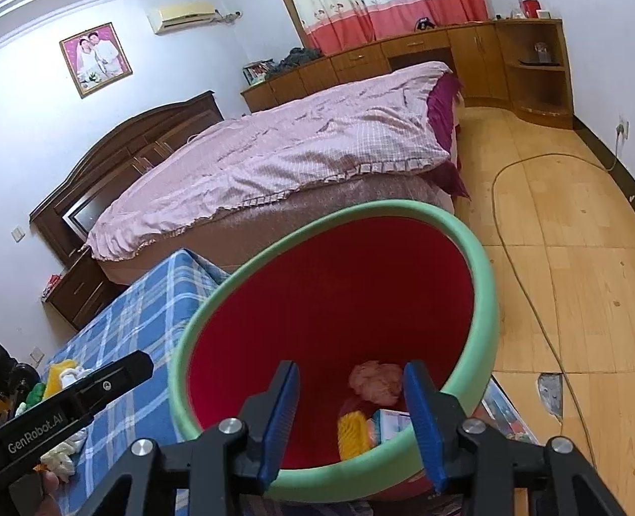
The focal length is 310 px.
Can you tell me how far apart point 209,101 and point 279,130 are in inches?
75.85

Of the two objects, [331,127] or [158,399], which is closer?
[158,399]

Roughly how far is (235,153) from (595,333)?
1554 millimetres

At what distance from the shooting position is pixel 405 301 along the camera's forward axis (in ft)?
1.00

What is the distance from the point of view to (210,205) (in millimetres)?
935

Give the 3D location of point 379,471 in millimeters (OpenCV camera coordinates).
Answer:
(26, 95, 112)

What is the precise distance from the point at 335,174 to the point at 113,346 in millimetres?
555

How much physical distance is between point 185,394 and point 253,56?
13.171 feet

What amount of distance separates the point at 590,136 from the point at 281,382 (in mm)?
2055

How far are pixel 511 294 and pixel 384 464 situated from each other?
2.827 ft

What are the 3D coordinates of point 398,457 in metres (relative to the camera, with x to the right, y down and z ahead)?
(0.034, 0.088, 0.112)

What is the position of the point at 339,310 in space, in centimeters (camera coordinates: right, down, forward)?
(2.4, 5.7, 33.4)

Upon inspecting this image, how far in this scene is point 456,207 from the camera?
1.21m

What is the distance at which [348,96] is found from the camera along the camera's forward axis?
1.40m

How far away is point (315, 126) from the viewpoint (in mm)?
1082

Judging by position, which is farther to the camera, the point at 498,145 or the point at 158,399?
the point at 498,145

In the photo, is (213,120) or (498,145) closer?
(498,145)

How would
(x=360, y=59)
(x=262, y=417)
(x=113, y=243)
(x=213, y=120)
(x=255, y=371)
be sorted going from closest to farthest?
(x=262, y=417), (x=255, y=371), (x=113, y=243), (x=360, y=59), (x=213, y=120)

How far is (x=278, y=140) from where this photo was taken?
117.2 centimetres

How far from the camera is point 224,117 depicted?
2994 mm

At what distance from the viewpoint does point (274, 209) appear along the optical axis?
779mm

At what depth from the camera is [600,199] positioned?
899 millimetres

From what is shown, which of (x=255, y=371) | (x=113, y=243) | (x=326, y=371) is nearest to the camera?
(x=255, y=371)
